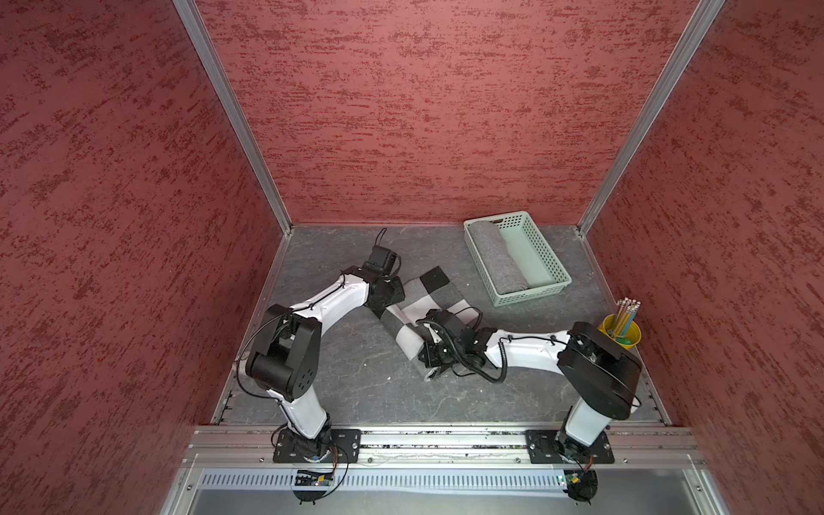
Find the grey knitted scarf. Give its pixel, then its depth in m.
(489, 237), 1.088 m
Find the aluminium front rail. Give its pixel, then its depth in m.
(255, 446), 0.769 m
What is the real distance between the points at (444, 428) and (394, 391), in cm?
15.9
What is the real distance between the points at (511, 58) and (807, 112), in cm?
57.3
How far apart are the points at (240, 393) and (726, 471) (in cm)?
117.5
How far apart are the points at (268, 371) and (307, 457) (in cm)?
34.0
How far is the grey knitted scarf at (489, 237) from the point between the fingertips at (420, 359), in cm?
47.8
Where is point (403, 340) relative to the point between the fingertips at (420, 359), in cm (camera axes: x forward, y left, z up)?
0.8, 4.8, 5.1
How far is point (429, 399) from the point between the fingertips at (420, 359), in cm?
10.6
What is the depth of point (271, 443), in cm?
75.1
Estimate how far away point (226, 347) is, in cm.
90.9
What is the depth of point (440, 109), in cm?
89.2
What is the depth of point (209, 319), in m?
0.825
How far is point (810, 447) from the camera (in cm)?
54.0
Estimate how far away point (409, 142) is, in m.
0.976
